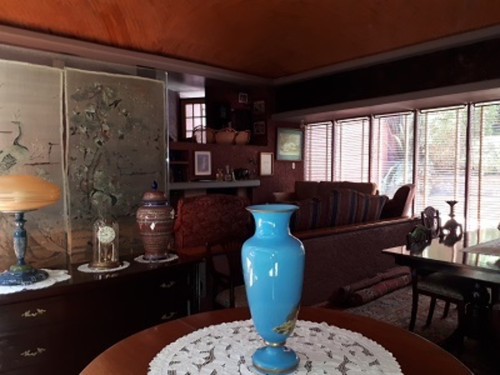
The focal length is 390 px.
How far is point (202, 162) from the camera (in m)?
6.006
